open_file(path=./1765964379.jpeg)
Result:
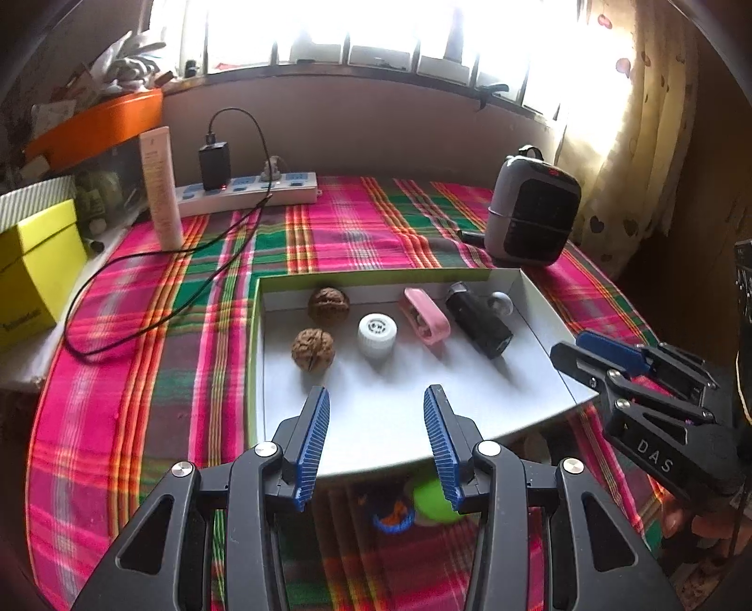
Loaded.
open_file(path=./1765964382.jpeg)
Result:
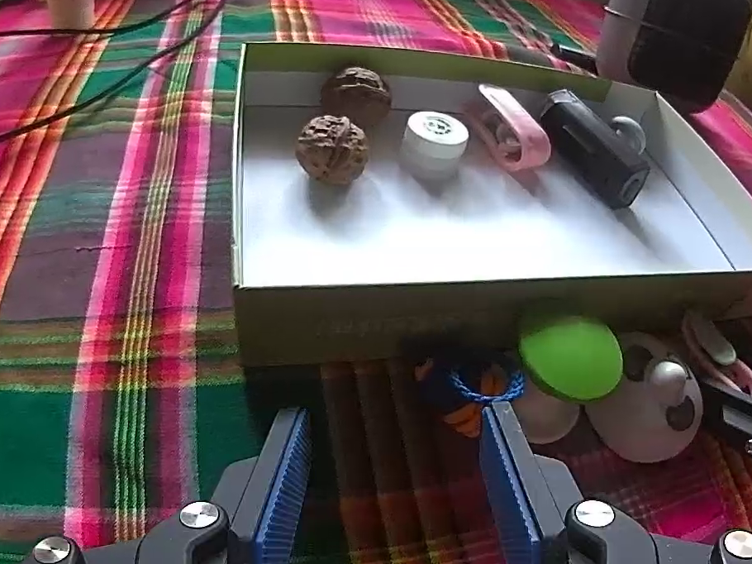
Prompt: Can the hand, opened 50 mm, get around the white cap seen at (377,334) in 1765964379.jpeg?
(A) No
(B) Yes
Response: B

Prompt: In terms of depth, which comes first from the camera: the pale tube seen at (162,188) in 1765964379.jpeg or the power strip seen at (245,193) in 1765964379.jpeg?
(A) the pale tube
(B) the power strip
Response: A

